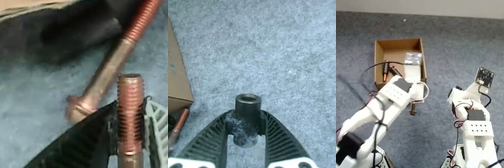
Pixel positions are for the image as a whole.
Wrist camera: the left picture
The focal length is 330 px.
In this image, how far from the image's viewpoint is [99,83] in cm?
16.2

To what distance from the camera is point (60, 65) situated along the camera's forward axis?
0.171m

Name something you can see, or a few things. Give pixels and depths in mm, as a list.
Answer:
- copper-coloured threaded bolt (130, 132): 124 mm

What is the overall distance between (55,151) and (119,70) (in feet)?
0.233

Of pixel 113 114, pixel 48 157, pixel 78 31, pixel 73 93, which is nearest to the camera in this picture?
pixel 48 157

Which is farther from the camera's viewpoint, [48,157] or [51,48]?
[51,48]

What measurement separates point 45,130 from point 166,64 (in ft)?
0.233

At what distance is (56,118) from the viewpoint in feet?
0.579

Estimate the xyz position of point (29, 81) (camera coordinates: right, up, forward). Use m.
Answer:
(-0.027, 0.001, 0.174)

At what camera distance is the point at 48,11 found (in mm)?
167

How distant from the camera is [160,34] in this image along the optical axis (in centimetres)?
16.6

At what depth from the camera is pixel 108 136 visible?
0.385 feet

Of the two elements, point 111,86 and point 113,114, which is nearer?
point 113,114

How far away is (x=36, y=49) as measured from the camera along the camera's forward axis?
17.1 cm

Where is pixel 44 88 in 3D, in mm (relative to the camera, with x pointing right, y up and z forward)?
(-20, -2, 174)

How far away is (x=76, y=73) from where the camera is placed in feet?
0.564

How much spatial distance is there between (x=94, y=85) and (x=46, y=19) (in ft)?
0.132
